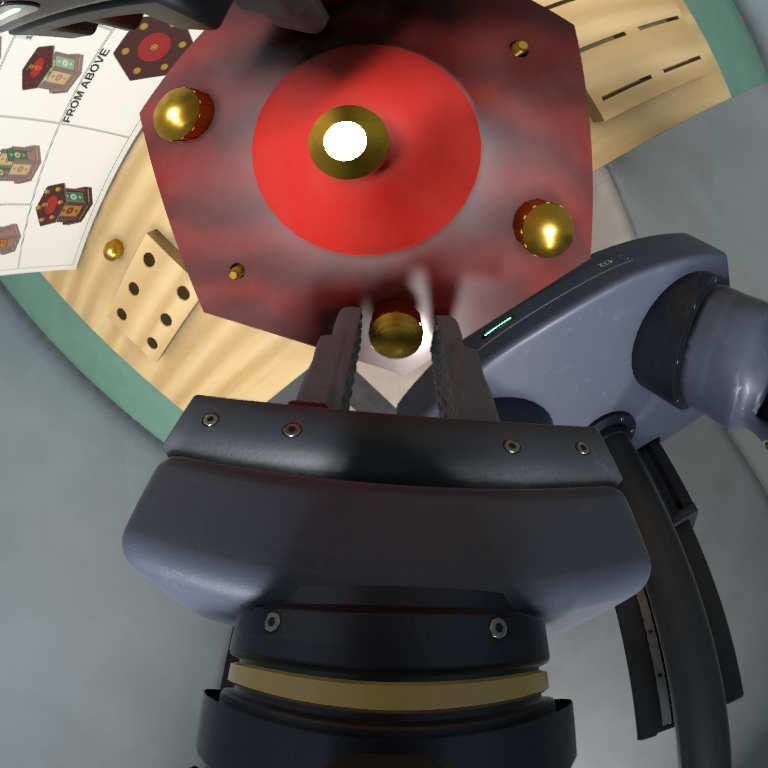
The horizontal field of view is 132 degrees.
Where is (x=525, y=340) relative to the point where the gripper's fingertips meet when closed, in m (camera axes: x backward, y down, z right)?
(-0.131, -0.014, 0.126)

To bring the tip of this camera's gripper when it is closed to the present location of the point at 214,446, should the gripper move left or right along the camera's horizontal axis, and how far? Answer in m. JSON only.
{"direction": "left", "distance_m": 0.044}

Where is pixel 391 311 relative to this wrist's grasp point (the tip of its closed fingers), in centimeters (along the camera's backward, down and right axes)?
(1.4, -0.6, -0.3)

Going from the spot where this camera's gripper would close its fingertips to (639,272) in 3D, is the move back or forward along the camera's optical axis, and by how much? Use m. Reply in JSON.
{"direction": "forward", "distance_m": 0.079}

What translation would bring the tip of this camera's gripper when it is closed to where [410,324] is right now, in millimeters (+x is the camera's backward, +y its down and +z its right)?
(15, 1, 5)

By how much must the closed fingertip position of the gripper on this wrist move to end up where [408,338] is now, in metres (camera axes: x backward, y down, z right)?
(0.015, 0.007, 0.004)

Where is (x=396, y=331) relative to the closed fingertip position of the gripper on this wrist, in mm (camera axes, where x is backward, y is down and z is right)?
(17, 4, -1)

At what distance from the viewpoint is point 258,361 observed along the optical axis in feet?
1.309

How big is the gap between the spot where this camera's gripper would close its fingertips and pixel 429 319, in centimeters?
1.8

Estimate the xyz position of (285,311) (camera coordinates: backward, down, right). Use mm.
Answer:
(-165, -38, -51)

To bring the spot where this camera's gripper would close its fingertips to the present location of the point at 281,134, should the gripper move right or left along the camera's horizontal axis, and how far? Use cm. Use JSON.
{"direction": "left", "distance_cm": 4.8}

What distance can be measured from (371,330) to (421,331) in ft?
0.075

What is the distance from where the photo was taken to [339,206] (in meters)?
0.120

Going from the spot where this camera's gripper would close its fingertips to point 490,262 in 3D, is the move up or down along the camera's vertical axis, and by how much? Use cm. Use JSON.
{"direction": "up", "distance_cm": 3.0}

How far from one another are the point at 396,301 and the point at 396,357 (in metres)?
0.027

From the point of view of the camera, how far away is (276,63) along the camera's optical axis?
0.293 ft

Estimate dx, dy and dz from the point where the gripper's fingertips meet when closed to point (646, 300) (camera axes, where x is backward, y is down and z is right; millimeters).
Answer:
(-91, -56, 254)

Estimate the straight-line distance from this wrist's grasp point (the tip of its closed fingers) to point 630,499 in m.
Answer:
0.320

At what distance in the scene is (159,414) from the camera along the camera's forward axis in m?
0.488

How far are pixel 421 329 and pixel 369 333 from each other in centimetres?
2.4
